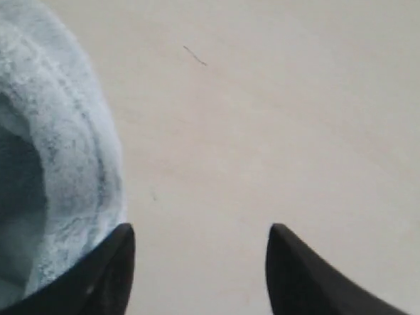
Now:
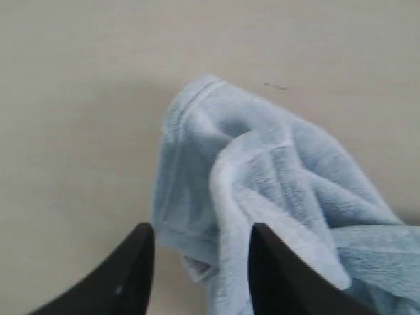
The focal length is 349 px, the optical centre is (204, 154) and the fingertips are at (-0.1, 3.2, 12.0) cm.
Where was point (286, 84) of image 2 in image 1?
[207, 61]
